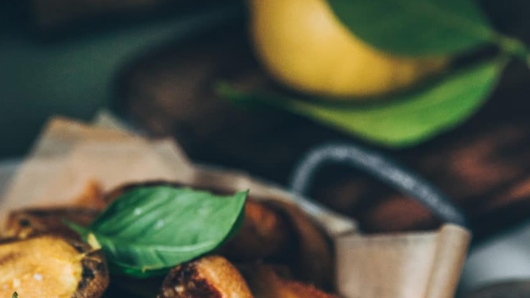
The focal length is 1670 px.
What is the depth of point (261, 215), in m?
0.53
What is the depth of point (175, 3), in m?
0.74
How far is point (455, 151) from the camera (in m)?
0.65
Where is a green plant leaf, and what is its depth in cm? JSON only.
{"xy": [395, 109], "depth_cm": 65.7}
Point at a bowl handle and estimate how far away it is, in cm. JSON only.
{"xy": [378, 173], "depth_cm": 57.1}
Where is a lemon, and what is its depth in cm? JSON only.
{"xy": [316, 27], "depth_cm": 65.2}
